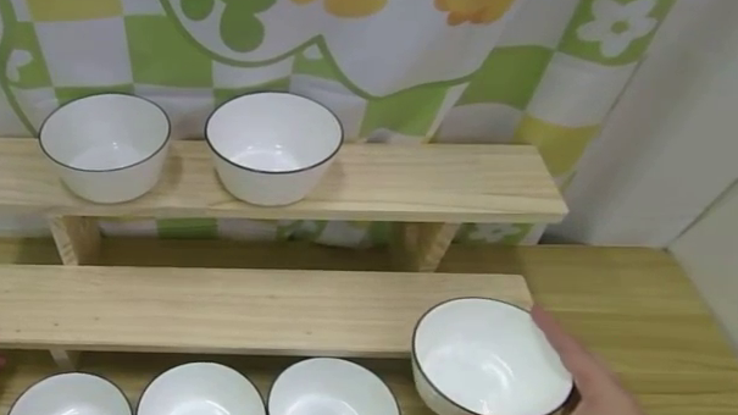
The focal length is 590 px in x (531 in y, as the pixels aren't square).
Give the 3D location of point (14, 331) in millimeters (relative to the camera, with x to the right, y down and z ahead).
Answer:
(-324, 125, 481)

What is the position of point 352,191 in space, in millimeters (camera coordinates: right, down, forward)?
(-15, -16, 549)

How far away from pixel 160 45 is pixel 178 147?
102 mm

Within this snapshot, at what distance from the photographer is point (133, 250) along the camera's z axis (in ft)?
2.262

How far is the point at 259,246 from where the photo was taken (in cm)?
72.2

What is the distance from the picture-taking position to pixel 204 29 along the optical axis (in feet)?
1.567

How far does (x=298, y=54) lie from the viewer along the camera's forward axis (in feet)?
1.735

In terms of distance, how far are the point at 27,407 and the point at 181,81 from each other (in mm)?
367

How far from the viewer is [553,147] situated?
2.175ft

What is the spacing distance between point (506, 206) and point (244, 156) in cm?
23.7

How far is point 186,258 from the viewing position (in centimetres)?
71.0

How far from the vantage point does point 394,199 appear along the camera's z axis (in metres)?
0.553

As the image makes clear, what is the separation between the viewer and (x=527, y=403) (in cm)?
52.1

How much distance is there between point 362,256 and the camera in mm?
743

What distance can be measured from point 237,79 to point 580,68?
11.37 inches

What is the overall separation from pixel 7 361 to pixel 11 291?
80 mm

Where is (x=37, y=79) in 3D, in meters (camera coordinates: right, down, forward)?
(-0.287, -0.129, 0.480)

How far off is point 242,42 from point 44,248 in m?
0.386
